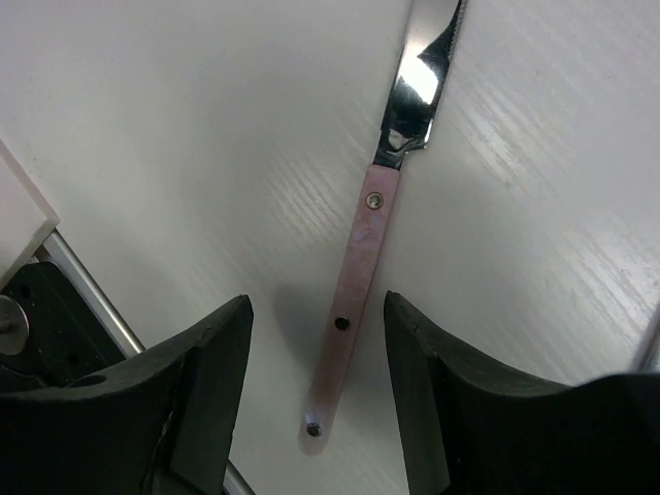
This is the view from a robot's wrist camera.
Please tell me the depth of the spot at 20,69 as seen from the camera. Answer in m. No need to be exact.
0.19 meters
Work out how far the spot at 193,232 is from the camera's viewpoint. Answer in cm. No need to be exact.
17 centimeters
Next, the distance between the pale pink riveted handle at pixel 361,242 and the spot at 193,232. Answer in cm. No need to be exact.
7 centimeters
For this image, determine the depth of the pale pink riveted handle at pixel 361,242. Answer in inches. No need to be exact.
6 inches
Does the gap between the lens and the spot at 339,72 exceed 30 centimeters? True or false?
false
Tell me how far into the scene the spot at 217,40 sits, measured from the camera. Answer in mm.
157 millimeters
